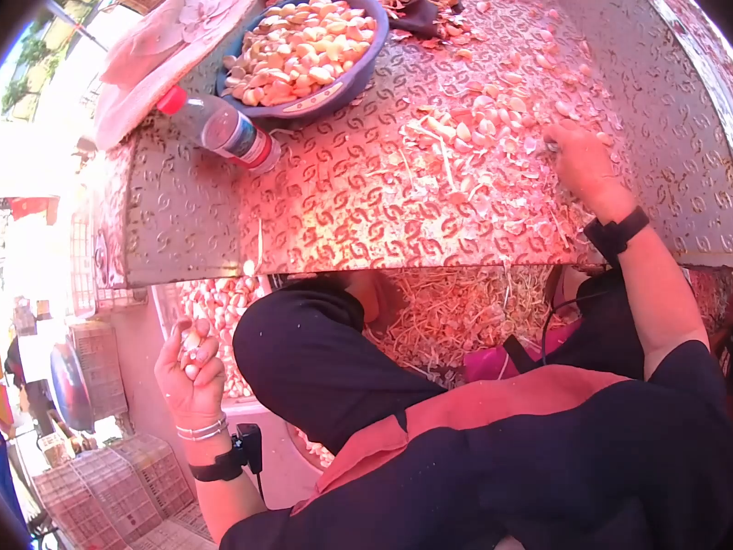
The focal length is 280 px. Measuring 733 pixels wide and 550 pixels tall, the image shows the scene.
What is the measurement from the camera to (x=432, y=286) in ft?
2.249

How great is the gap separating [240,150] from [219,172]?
85mm

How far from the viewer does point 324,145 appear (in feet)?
1.301

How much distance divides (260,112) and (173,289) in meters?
0.553

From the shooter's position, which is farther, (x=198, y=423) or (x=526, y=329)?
(x=526, y=329)

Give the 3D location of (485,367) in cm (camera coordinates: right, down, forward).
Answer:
(26.7, 20.5, 57.0)

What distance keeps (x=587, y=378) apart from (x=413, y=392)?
0.776ft

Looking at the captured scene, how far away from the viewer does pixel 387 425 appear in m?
0.289

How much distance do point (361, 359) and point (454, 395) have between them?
0.440 ft

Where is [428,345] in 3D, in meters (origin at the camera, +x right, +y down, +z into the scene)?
(0.160, 0.183, 0.705)

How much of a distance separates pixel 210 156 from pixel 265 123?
4.79 inches

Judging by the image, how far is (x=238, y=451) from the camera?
27.9 cm

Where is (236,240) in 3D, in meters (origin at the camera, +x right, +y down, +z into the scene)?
(-0.213, -0.058, 0.426)

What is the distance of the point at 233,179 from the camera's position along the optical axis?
0.411 metres

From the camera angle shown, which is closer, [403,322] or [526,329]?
[526,329]

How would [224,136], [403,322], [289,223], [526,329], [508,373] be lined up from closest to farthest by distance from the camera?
[224,136] < [289,223] < [508,373] < [526,329] < [403,322]

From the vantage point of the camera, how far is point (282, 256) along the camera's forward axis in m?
0.413

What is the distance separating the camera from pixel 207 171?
35.0 centimetres

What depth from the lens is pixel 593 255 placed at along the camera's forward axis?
0.994ft

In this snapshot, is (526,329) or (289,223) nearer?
(289,223)

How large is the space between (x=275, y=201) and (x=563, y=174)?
16.04 inches

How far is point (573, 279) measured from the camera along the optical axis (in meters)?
0.543

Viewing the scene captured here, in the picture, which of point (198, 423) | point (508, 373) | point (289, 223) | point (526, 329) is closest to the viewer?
point (198, 423)
